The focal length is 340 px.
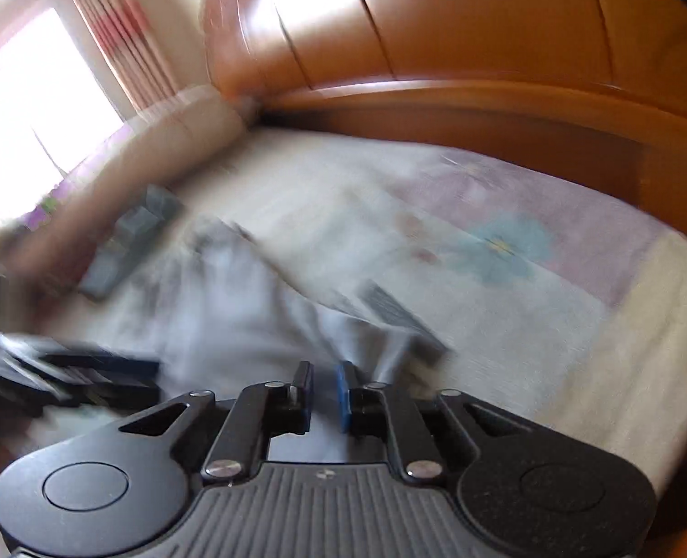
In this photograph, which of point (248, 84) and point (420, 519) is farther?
point (248, 84)

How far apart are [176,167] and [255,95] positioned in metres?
0.324

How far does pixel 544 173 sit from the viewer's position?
21.5cm

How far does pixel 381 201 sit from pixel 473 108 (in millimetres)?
115

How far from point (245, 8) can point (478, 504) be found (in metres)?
0.863

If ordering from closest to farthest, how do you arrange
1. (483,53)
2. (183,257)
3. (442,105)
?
(483,53), (442,105), (183,257)

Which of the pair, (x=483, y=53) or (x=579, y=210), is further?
(x=483, y=53)

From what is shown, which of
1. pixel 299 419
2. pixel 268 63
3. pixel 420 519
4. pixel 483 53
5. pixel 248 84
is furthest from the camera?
pixel 248 84

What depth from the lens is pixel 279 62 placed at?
0.565 m

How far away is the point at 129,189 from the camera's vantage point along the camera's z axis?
68.5 centimetres

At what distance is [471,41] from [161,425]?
0.980ft

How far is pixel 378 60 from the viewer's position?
0.325m

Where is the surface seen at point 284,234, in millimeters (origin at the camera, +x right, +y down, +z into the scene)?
(-55, -41, 309)

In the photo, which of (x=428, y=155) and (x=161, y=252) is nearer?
(x=428, y=155)

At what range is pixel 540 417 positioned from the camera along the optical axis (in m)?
0.107

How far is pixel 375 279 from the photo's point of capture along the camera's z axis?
0.673 ft

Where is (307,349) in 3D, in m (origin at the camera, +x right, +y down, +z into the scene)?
(-0.018, 0.035, 0.166)

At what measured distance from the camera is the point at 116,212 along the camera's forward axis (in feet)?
2.285

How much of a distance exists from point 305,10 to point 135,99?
83.21 inches

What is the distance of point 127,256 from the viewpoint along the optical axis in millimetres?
483

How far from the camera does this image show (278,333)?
0.608ft

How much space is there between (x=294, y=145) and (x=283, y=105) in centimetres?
14.8

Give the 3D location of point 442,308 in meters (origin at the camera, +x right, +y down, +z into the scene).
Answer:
(0.051, 0.015, 0.168)
